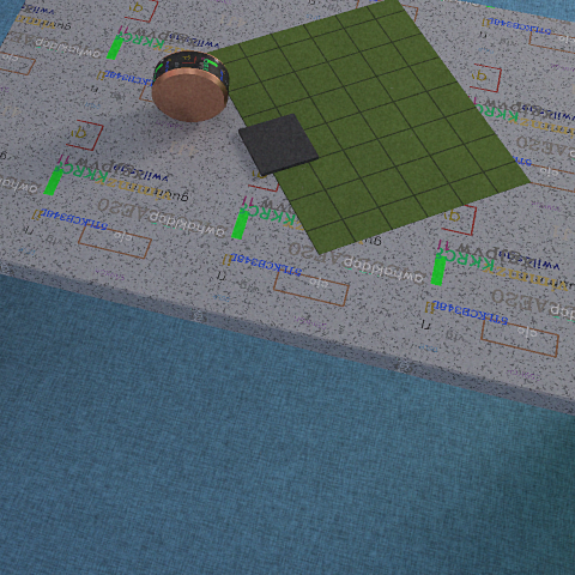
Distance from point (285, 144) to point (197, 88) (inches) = 4.6
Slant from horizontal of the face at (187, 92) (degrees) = 90
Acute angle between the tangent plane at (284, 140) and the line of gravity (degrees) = 90
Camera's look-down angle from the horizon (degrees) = 57
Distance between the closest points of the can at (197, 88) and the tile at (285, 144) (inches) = 1.1
